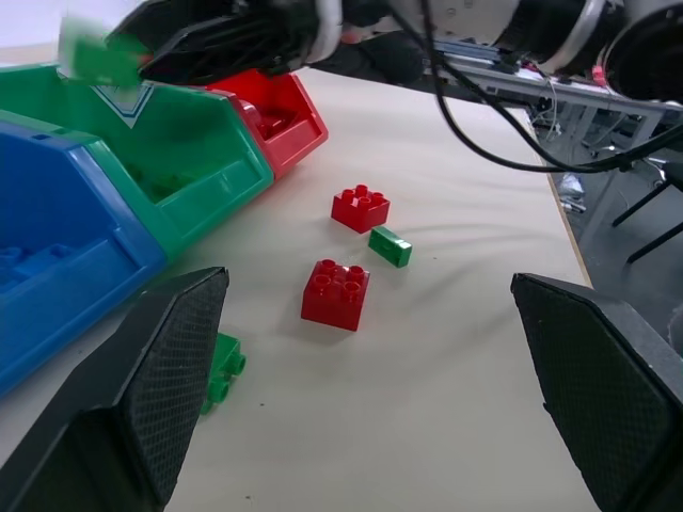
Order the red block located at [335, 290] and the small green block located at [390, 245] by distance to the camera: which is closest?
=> the red block
